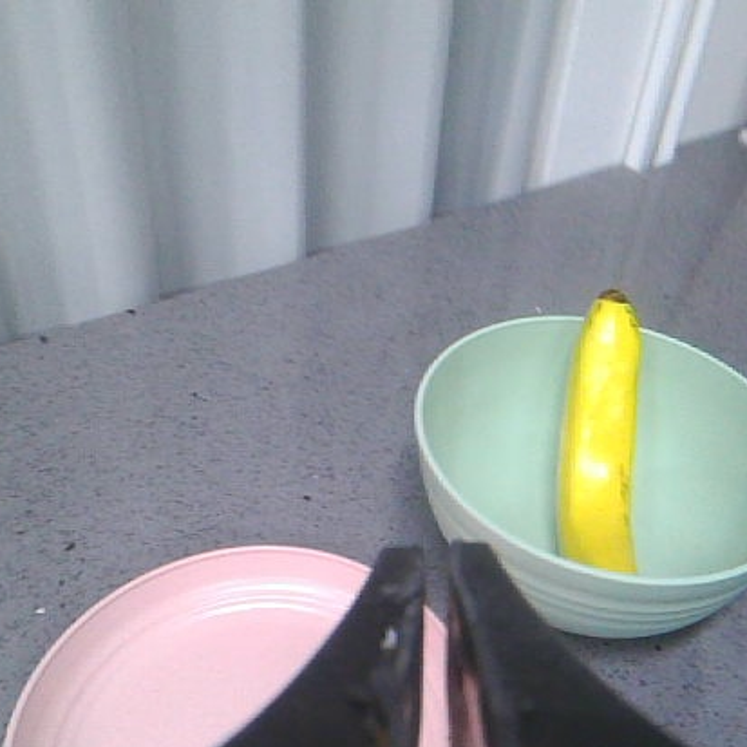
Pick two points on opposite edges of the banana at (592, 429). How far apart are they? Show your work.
Real size ~ 3.8 cm
Edges: (561, 429), (633, 431)
Apparent size = sqrt((633 - 561)**2 + (431 - 429)**2) = 72 px
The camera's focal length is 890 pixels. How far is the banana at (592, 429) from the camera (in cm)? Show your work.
Depth = focal length * real size / apparent size = 890 * 3.8 / 72 = 47.0 cm
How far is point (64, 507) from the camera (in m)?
0.49
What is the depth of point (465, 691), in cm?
9.5
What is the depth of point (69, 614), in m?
0.44
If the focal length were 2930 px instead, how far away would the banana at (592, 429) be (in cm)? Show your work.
Depth = focal length * real size / apparent size = 2930 * 3.8 / 72 = 154.6 cm
